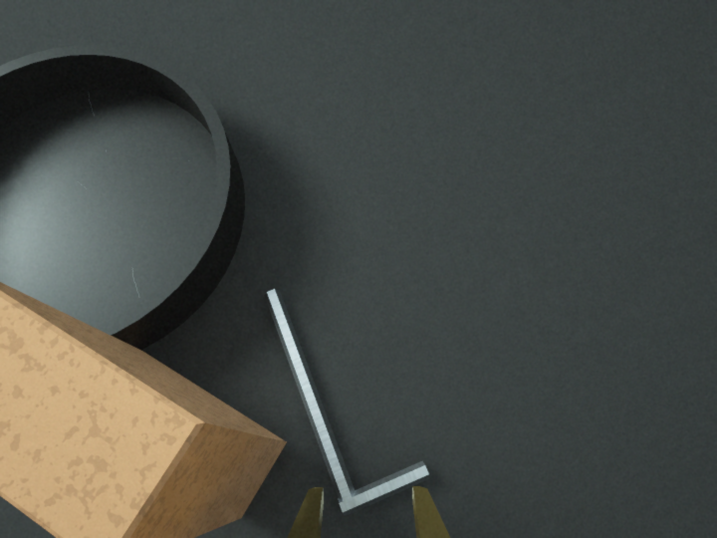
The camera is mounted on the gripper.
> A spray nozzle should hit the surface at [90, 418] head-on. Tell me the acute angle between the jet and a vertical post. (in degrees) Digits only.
0
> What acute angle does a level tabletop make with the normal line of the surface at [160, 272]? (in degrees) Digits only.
90
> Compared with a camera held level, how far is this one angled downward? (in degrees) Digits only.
70
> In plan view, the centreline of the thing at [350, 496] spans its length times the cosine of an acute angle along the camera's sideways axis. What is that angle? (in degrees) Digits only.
68
